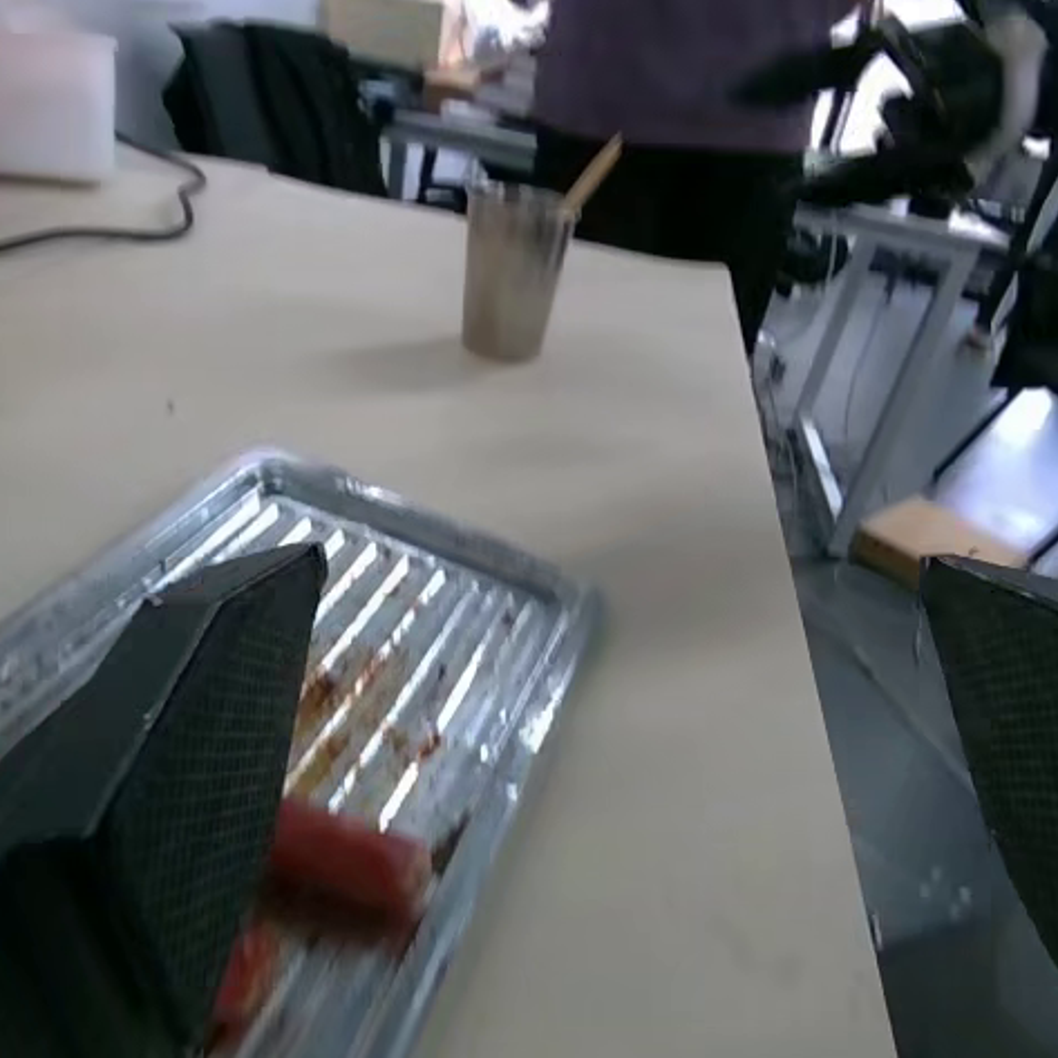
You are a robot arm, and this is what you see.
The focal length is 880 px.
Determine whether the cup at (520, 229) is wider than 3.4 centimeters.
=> yes
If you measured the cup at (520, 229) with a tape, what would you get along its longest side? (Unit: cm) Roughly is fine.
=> 9
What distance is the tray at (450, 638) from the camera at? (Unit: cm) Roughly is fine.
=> 28
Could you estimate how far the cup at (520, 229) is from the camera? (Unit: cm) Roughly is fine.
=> 47
